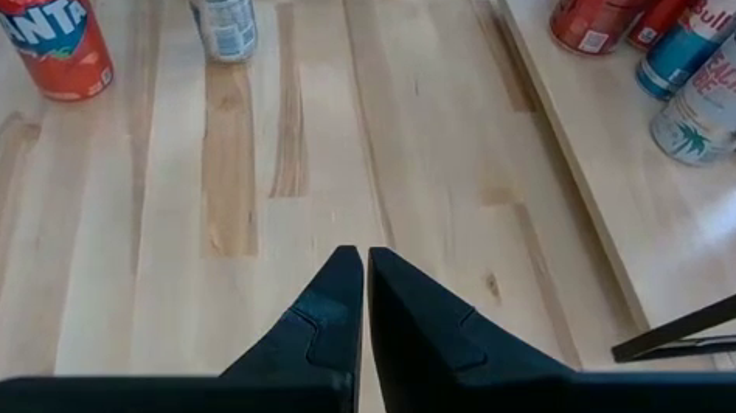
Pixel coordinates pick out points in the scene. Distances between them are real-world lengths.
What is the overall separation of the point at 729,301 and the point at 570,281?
0.408 ft

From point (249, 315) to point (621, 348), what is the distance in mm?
260

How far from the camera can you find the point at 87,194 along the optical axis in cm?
37.2

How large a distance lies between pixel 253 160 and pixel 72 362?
0.20 m

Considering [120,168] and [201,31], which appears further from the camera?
[201,31]

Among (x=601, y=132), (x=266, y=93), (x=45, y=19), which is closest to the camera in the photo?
(x=45, y=19)

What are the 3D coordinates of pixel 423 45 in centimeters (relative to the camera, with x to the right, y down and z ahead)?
(5.5, -16.3, 50.8)

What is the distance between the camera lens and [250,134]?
1.388 ft

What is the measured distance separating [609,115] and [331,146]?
0.23m

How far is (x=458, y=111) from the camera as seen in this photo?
0.47 m

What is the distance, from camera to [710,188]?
402mm

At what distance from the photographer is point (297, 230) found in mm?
385

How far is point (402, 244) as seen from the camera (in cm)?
39.2

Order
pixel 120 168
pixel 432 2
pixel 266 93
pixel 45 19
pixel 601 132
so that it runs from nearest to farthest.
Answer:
1. pixel 45 19
2. pixel 120 168
3. pixel 601 132
4. pixel 266 93
5. pixel 432 2

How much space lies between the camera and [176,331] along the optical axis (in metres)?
0.33

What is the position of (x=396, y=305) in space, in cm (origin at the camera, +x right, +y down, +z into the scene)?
(0.4, 1.6, 8.1)

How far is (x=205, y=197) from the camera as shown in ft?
1.27

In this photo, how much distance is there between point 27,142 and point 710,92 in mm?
517

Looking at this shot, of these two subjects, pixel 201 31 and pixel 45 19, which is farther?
pixel 201 31

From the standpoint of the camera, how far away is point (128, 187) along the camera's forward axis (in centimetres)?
38.1

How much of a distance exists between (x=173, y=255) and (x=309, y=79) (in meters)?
0.21

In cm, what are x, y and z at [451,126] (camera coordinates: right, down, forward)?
(7.4, -7.3, 45.9)

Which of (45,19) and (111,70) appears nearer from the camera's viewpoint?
(45,19)
